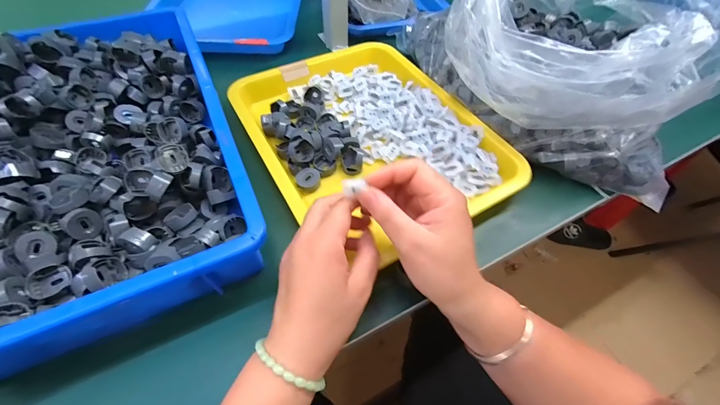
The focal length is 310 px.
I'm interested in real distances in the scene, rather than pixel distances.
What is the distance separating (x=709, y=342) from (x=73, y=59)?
182.0cm

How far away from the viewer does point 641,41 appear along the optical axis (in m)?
0.316

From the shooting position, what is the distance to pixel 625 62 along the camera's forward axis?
29.8cm

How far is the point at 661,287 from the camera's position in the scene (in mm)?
1091

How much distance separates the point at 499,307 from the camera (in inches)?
9.69

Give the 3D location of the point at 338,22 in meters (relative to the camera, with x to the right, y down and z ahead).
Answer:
(-0.035, -0.294, 0.503)

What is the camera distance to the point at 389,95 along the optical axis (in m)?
0.418

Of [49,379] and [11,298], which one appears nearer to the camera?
[11,298]

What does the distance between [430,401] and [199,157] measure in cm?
46.9

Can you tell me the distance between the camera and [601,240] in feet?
3.783

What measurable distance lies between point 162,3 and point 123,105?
381 millimetres

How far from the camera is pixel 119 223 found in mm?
270

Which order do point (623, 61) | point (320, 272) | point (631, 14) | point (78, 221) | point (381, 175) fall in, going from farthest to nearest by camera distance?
point (631, 14) > point (623, 61) > point (78, 221) > point (381, 175) > point (320, 272)

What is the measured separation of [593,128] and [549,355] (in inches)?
10.52

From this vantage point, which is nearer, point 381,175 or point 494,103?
point 381,175

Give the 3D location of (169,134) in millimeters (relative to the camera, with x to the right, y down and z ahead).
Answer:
(-209, -75, 338)

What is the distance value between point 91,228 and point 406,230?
0.283 m

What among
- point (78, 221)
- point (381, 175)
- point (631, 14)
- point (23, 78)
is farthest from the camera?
point (631, 14)

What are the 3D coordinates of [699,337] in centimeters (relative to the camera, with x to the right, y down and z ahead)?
(119.1, 47.2, 107.9)

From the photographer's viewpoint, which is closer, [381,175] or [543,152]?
[381,175]

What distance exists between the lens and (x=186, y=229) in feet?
0.965

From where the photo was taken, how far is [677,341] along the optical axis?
1083mm

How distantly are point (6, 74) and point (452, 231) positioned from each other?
499mm
